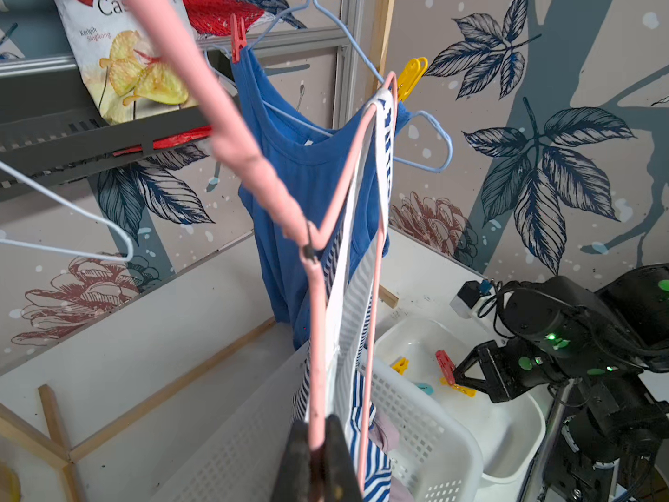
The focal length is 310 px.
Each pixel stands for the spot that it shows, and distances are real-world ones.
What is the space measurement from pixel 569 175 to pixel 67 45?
0.898 metres

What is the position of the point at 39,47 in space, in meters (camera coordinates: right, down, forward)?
(-0.418, -0.271, 0.410)

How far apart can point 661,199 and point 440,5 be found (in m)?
0.529

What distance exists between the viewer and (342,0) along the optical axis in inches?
30.24

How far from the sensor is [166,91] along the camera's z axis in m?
0.427

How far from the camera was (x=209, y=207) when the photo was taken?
2.502 feet

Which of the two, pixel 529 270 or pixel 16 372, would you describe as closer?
pixel 16 372

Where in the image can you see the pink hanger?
[244,160]

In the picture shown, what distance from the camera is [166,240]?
69.7cm

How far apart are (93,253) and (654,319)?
82.2cm

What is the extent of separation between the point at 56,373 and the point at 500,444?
746 millimetres

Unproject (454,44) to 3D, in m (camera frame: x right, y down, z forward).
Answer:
(0.247, -0.406, 0.688)

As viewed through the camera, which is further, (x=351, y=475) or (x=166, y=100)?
(x=166, y=100)

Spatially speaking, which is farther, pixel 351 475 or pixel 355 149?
pixel 355 149

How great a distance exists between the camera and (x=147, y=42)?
1.365 ft

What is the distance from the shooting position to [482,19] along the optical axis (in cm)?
64.2

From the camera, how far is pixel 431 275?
2.563ft

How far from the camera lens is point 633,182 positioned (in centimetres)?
61.2
